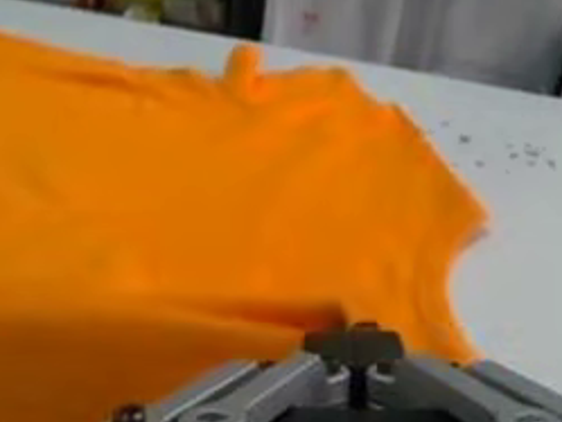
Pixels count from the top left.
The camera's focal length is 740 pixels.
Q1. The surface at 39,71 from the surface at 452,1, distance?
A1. approx. 59.3 inches

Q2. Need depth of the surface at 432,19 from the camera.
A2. approx. 72.9 inches

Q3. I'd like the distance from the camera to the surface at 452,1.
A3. approx. 73.3 inches

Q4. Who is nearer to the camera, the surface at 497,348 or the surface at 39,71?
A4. the surface at 497,348

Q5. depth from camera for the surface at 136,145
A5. approx. 19.4 inches

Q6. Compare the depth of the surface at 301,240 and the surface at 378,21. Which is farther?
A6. the surface at 378,21

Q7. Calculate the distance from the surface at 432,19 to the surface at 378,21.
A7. approx. 12.4 inches

